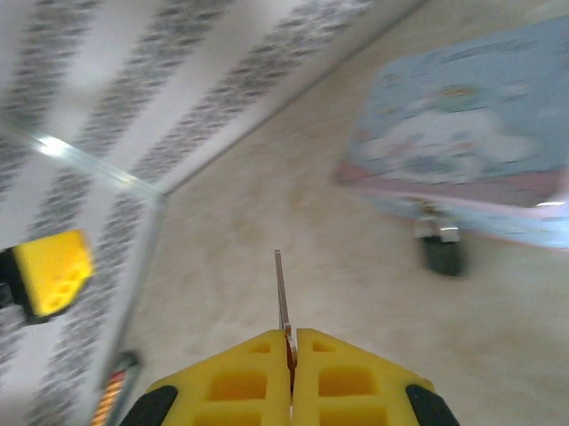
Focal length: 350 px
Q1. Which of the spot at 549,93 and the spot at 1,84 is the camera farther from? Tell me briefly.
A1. the spot at 1,84

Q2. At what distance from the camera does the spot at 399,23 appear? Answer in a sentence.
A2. Its depth is about 18.3in.

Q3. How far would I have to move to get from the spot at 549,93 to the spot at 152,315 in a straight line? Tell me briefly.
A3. Straight line: 26.4in.

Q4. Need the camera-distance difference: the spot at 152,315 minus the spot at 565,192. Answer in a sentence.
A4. The spot at 152,315 sits 19.4in further back.

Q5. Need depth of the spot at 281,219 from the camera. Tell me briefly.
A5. Estimated at 18.9in.

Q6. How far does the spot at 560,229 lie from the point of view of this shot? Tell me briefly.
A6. Depth: 7.9in.

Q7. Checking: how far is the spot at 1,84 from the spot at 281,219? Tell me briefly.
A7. About 24.3in apart.

